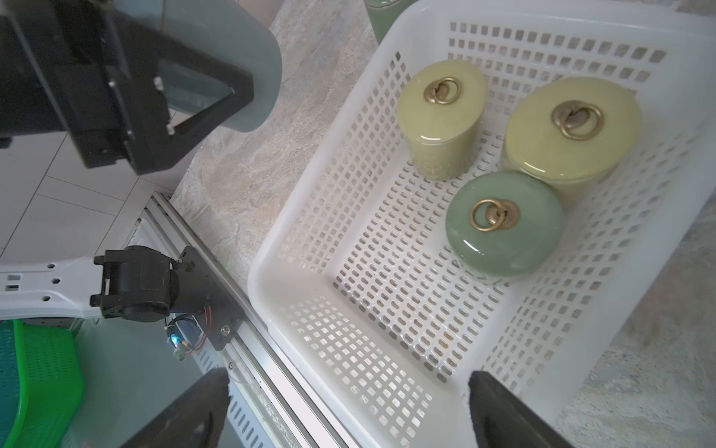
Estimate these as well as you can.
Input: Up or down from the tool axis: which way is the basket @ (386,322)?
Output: Move down.
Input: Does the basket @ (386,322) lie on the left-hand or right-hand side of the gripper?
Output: Right, that's it.
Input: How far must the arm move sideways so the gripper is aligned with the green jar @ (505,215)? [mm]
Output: Best guess: 118 millimetres right.
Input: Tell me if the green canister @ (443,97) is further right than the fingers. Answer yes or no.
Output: yes
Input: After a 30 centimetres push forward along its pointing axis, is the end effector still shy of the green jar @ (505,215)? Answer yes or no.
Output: no
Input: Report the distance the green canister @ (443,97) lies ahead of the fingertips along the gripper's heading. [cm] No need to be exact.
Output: 20 centimetres forward.
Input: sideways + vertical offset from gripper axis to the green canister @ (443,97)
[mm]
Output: Shift 85 millimetres right and 91 millimetres up.
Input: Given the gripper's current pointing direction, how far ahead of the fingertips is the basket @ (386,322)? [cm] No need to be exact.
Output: About 17 centimetres along the axis.
